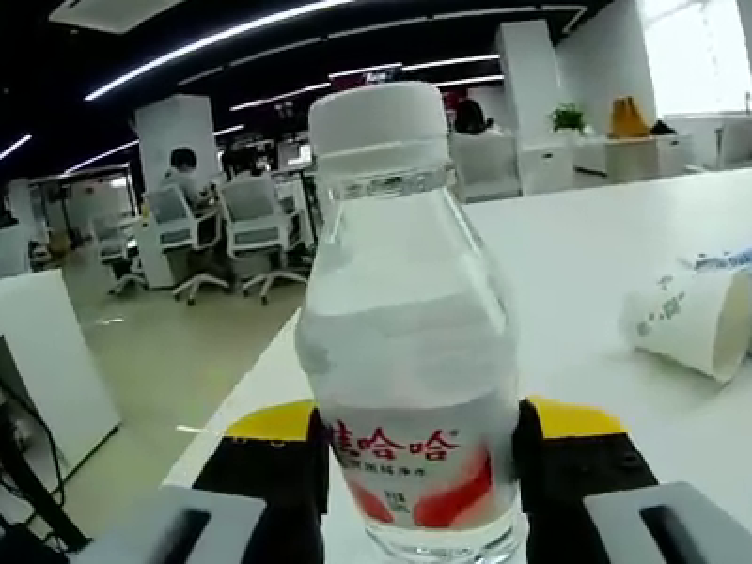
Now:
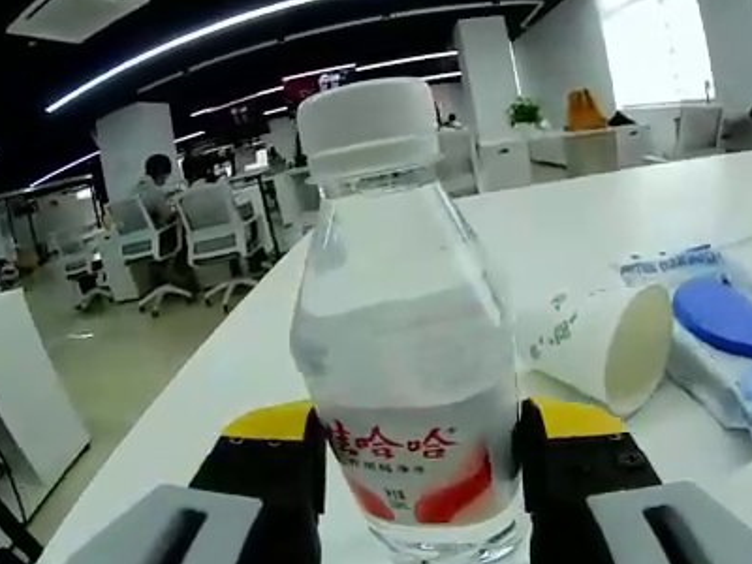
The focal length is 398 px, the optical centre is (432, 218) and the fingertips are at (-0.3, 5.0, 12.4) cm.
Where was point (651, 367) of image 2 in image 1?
[740, 343]
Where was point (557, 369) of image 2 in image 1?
[664, 343]
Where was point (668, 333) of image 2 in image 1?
out of view
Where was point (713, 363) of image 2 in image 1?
out of view
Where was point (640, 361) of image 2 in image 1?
[735, 337]
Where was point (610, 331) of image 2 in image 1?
[717, 307]
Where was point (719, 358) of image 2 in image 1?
out of view
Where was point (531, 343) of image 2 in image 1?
[639, 320]
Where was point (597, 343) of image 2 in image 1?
[707, 317]
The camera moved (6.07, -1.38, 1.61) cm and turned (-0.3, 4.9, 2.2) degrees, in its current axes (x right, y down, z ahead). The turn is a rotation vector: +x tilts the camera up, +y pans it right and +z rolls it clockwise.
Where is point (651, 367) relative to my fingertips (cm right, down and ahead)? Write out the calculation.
Same point in image 1: (740, 343)
Lens distortion: too large to triangulate
Depth ~ 19.6 cm
Right of the camera ~ 12.8 cm
Down from the camera ~ 8.8 cm
Offset = (right, down, depth) - fingertips = (12.8, 8.8, 19.6) - (-0.3, 5.0, 12.4) = (13.1, 3.8, 7.2) cm
Would the fingertips close on that exact spot? no
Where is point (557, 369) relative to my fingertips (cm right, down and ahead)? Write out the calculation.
Same point in image 1: (664, 343)
Lens distortion: too large to triangulate
Depth ~ 20.9 cm
Right of the camera ~ 7.2 cm
Down from the camera ~ 8.7 cm
Offset = (right, down, depth) - fingertips = (7.2, 8.7, 20.9) - (-0.3, 5.0, 12.4) = (7.5, 3.7, 8.5) cm
Would the fingertips close on that exact spot? no
